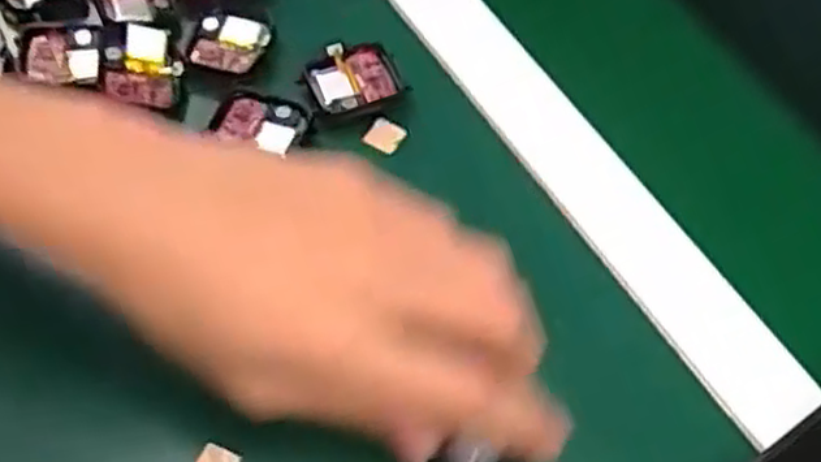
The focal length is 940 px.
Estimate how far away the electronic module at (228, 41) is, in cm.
45.3
